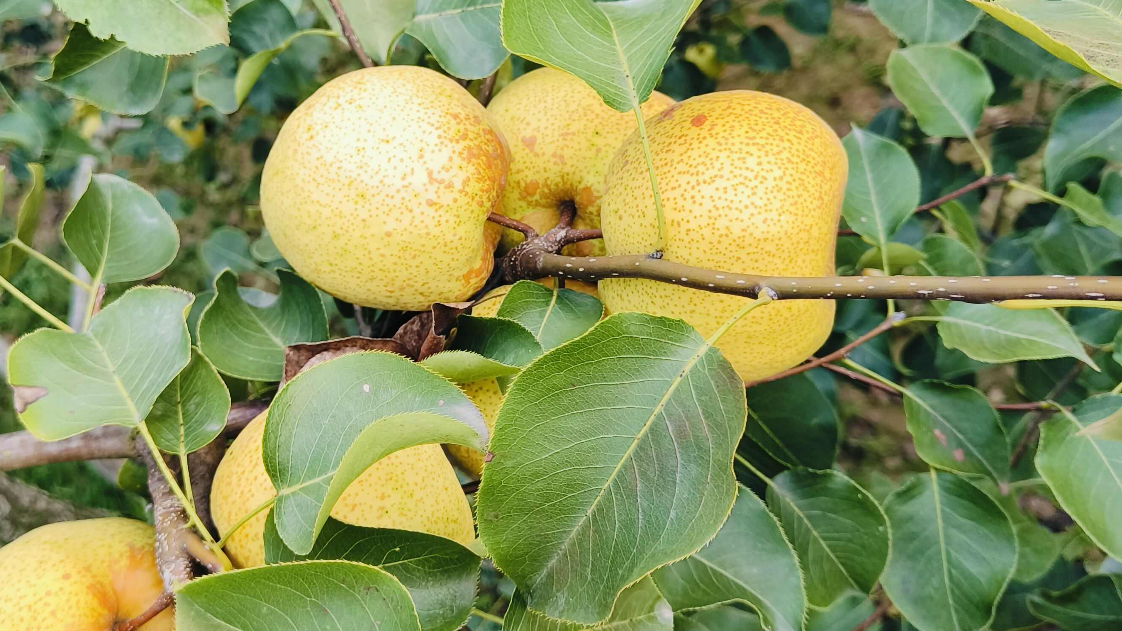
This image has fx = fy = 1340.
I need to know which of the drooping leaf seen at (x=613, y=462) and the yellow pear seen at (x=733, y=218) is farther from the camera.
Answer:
The yellow pear.
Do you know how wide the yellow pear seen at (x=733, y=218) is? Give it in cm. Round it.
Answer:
Roughly 7 cm.
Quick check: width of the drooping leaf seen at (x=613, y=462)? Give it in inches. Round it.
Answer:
Roughly 2 in.
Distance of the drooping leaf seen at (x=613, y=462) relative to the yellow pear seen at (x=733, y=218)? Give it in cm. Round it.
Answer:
Roughly 9 cm.
